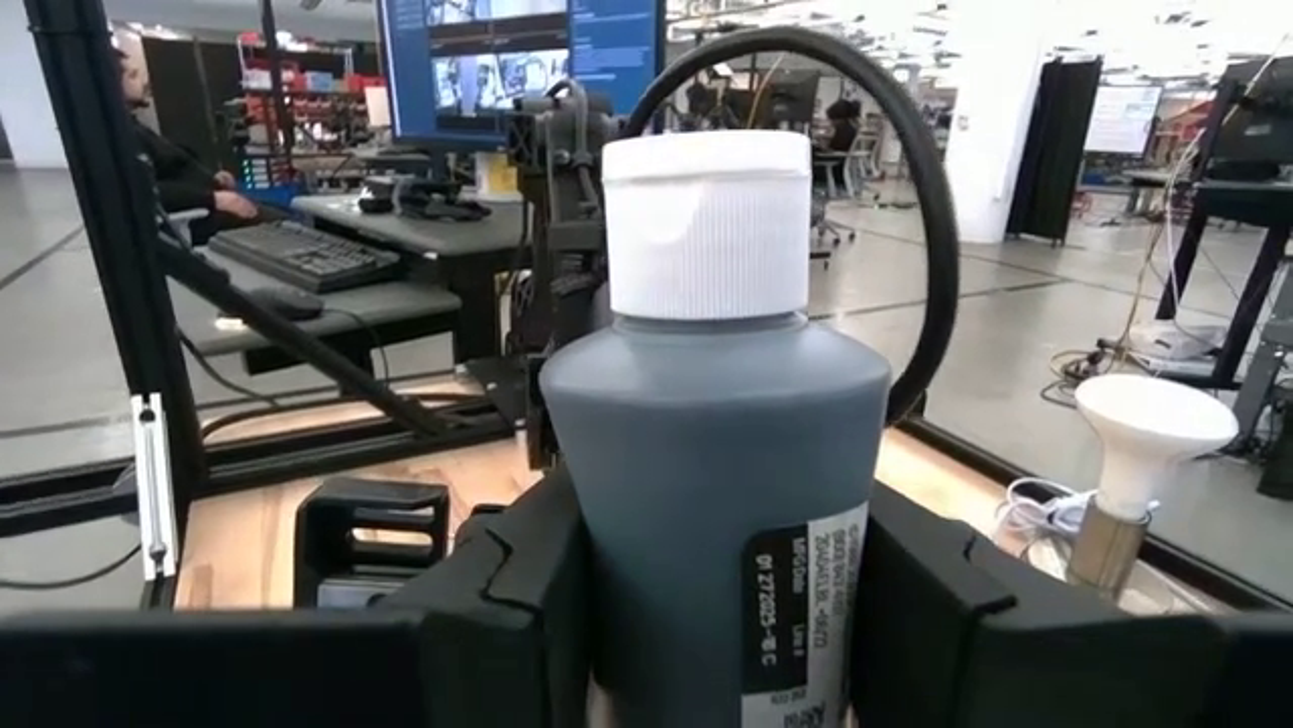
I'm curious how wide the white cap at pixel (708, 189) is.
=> About 25 millimetres.
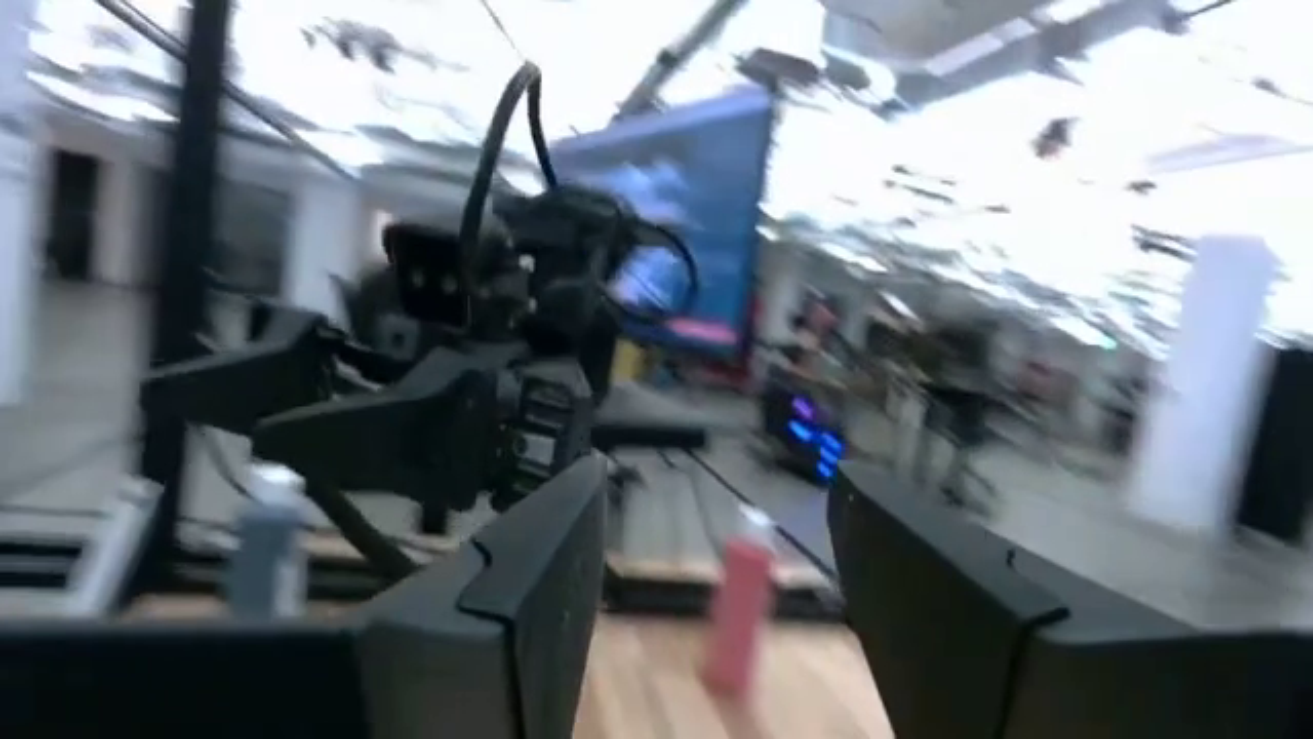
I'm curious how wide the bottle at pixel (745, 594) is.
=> About 52 millimetres.
